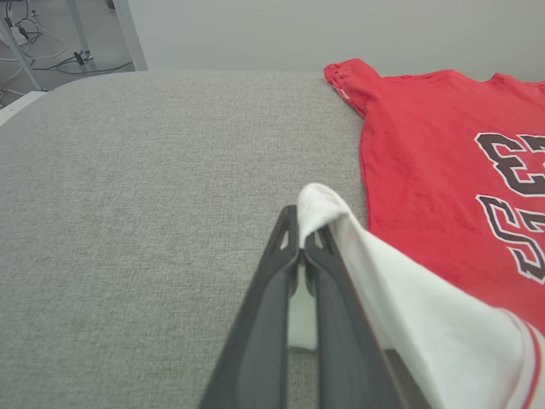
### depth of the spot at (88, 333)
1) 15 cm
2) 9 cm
1) 15 cm

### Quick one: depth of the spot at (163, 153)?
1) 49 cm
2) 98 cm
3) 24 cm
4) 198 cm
3) 24 cm

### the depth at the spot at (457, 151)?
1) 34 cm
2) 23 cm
2) 23 cm

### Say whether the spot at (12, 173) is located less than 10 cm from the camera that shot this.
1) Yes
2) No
2) No

